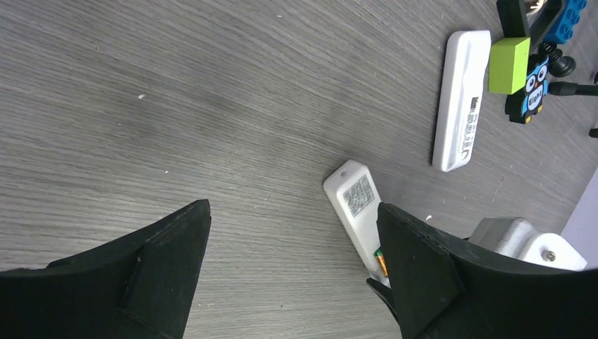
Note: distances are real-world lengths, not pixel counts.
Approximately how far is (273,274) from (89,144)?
0.540 feet

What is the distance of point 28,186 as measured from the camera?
0.150 metres

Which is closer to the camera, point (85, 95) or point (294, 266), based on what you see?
point (85, 95)

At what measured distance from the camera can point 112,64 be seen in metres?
0.152

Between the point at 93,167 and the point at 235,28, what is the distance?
0.360ft

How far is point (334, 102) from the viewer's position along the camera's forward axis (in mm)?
231

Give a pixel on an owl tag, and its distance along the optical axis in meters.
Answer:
(531, 87), 0.342 meters

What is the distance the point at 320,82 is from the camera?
21.9cm

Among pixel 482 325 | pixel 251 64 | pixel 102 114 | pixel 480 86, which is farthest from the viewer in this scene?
pixel 480 86

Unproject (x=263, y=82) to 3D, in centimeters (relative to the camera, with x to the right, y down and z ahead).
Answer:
(-2.3, -5.6, 19.7)

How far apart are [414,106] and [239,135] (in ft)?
0.549

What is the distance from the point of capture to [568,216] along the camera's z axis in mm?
641

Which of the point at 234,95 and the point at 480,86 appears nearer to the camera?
the point at 234,95

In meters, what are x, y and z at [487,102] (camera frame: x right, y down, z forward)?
(0.209, -0.074, 0.338)

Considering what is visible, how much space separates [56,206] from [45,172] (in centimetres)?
1.9

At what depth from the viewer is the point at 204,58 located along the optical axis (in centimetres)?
17.3

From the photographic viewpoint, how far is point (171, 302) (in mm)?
104

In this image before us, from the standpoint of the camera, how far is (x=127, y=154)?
16.9 cm

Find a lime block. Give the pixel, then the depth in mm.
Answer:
(509, 64), 302 mm
